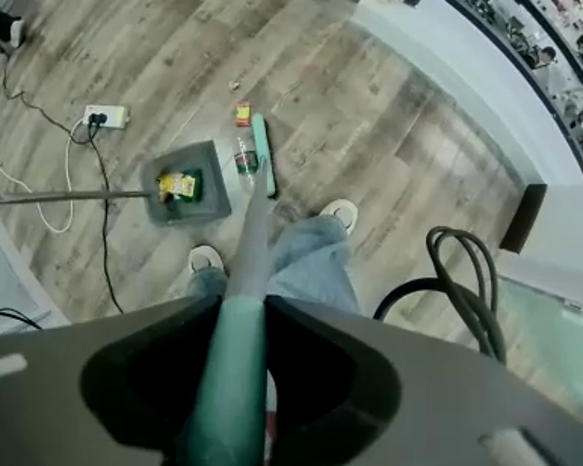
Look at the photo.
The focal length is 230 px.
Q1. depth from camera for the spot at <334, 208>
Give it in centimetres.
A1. Approx. 75.2 centimetres.

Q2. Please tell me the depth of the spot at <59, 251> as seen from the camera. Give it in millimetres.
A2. Approx. 719 millimetres.

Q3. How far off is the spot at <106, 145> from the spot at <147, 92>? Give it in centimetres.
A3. Approx. 26.9 centimetres.

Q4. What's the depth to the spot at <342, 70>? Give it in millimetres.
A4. Approx. 678 millimetres.

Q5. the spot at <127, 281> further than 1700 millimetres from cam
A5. No.

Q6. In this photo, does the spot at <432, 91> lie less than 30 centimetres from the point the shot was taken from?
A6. No.

